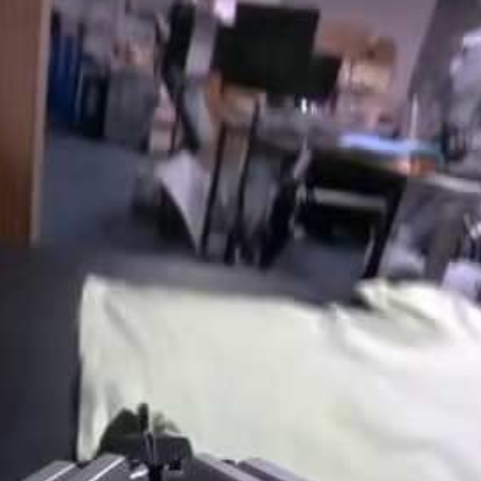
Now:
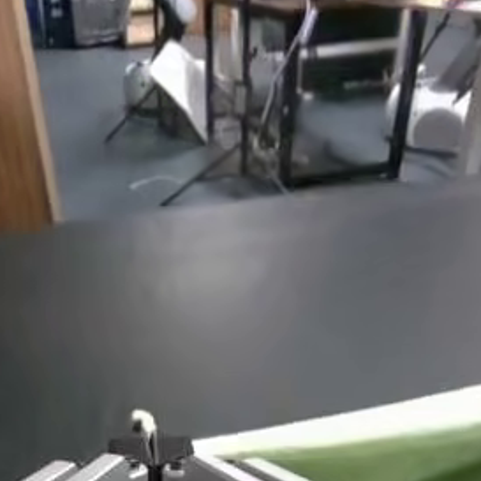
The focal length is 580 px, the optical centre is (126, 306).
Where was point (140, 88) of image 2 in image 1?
[148, 188]
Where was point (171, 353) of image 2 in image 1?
[76, 343]
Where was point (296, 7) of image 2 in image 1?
[293, 148]
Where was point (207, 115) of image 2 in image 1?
[203, 226]
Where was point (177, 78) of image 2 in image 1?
[181, 183]
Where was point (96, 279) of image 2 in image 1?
[37, 285]
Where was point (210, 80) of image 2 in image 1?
[212, 196]
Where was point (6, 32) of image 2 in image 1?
[28, 96]
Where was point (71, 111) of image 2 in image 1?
[81, 194]
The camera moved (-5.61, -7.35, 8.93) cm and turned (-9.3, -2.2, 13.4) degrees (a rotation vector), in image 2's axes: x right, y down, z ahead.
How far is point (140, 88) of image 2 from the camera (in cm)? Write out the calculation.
Same point in image 1: (148, 188)
Lens distortion: small
Without the rotation = (148, 188) rotated by (9.3, 2.2, -13.4) degrees = (131, 82)
Disparity in x = 131 − 140 = -9 px, too small to triangulate
Estimated depth ≈ 371.7 cm
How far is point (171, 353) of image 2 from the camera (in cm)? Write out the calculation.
Same point in image 1: (76, 343)
Lens distortion: small
Without the rotation = (76, 343) rotated by (9.3, 2.2, -13.4) degrees = (97, 257)
Disparity in y = 257 − 353 = -96 px
Pixels from centre = 257 − 306 = -49 px
Depth = (focal length × move down − pixels from centre × move ahead) / disparity = (580 × (-7.35) − (-49) × 8.93) / (-96) = (-4263 − (-437.57)) / (-96) = -3825.43 / (-96) = 39.8 cm
